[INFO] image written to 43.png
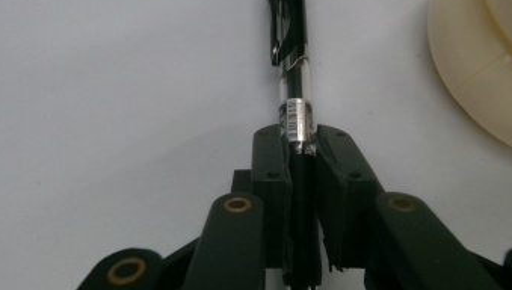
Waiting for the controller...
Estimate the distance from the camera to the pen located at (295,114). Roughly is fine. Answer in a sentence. Its depth is about 95 mm.
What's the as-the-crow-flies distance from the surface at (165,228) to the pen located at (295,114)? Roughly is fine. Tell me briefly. Close to 60 mm.
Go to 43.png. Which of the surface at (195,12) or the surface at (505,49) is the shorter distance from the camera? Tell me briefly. The surface at (505,49), it seems.
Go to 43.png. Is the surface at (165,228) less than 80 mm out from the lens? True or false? false
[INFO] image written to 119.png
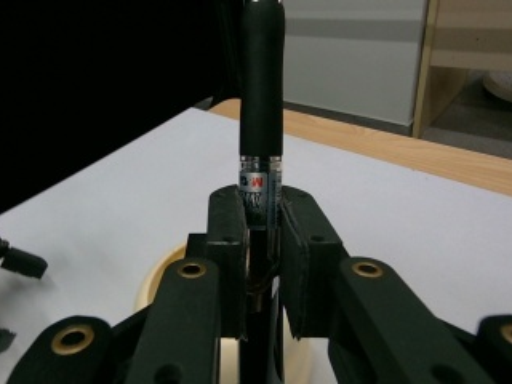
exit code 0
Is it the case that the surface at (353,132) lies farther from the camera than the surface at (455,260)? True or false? true
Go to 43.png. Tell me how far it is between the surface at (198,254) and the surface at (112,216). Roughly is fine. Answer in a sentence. My estimate is 71 mm.
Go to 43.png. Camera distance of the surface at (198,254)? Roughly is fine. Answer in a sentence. I'd estimate 57 mm.
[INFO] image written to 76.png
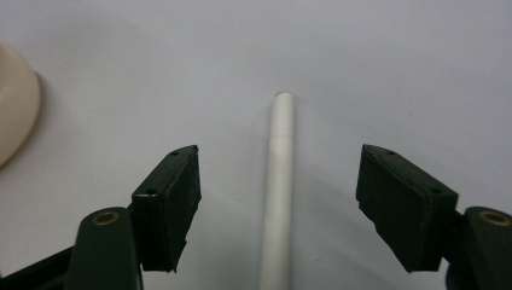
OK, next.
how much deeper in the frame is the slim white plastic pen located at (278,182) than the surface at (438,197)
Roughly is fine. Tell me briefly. Roughly 68 mm farther from the camera.
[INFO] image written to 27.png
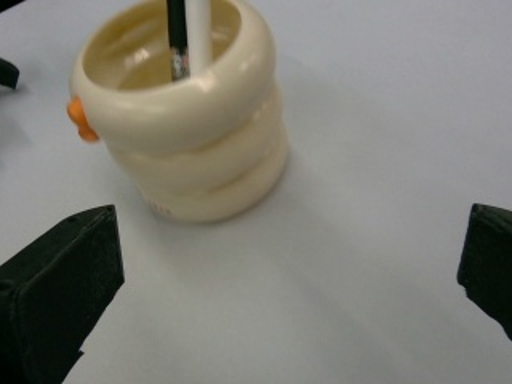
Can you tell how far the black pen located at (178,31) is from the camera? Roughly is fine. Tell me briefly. Approximately 181 mm.
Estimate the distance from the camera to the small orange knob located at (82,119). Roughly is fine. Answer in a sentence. I'd estimate 154 mm.
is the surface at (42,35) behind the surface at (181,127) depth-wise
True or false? true
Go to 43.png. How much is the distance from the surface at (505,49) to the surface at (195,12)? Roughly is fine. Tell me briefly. Approximately 115 mm.
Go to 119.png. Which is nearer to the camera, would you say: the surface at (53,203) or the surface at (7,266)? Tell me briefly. Looks like the surface at (7,266).
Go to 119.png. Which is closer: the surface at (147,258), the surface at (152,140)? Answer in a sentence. It's the surface at (147,258).
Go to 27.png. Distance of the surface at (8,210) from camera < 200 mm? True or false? false
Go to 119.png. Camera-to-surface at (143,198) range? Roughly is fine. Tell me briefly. 442 mm from the camera.
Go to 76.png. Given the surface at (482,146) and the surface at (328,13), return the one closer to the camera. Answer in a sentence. I'd say the surface at (482,146).
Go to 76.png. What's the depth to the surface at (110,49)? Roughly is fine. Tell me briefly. Maybe 184 mm.
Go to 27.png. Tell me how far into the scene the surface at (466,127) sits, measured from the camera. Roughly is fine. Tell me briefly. Roughly 227 mm from the viewpoint.
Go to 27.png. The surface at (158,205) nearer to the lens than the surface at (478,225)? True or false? false
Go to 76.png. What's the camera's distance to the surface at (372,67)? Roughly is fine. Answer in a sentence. Its depth is about 166 mm.
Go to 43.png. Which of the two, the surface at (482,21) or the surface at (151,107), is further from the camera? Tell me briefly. The surface at (151,107), by depth.
